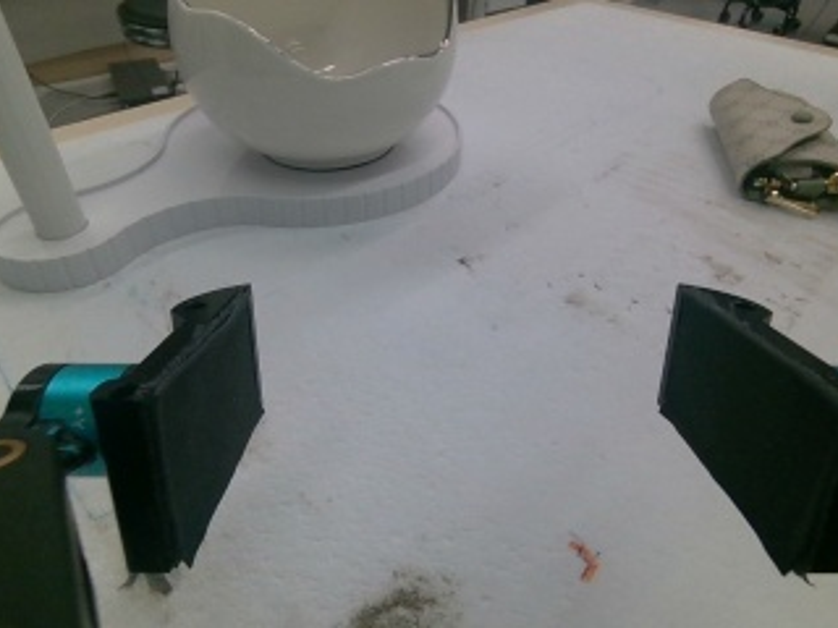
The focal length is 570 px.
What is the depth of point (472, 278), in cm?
24.7
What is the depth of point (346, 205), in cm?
27.4
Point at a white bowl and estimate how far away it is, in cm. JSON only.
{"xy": [315, 74], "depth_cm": 23.1}
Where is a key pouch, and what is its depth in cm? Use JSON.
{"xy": [779, 142], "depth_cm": 29.7}
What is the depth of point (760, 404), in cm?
7.8
